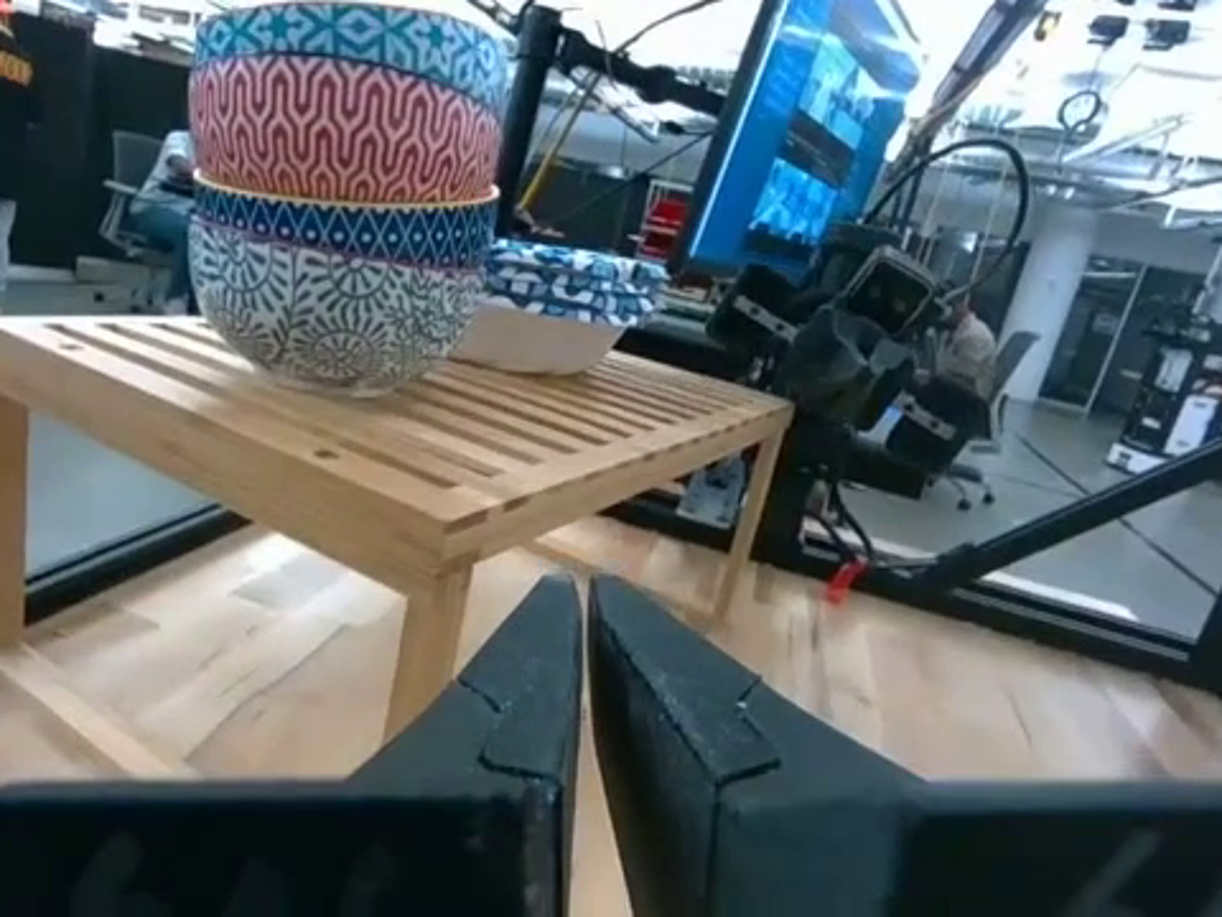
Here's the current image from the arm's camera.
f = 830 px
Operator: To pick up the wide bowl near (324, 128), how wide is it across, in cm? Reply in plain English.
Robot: Edge to edge, the wide bowl near (324, 128) spans 4.2cm.
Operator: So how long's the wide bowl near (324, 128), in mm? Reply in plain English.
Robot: The span of the wide bowl near (324, 128) along its longest direction is 108mm.
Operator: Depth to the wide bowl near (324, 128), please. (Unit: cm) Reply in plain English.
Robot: Seen from the camera, the wide bowl near (324, 128) lies at a depth of 26.7cm.
